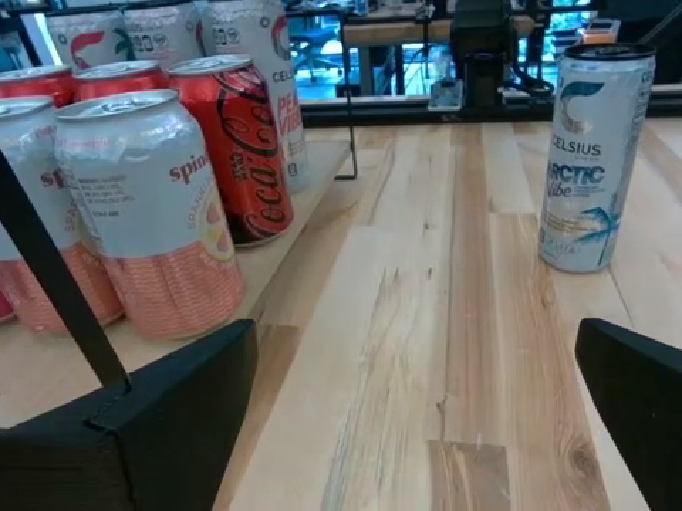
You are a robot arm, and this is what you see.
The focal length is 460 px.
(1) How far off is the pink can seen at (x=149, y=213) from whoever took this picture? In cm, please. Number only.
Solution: 22.8
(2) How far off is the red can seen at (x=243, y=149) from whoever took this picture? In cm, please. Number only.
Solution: 31.2
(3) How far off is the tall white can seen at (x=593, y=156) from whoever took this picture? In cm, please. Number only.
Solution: 30.3
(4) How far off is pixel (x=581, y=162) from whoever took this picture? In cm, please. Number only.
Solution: 30.9
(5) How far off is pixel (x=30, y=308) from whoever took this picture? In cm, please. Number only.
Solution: 27.0
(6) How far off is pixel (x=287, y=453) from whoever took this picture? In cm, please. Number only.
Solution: 25.6
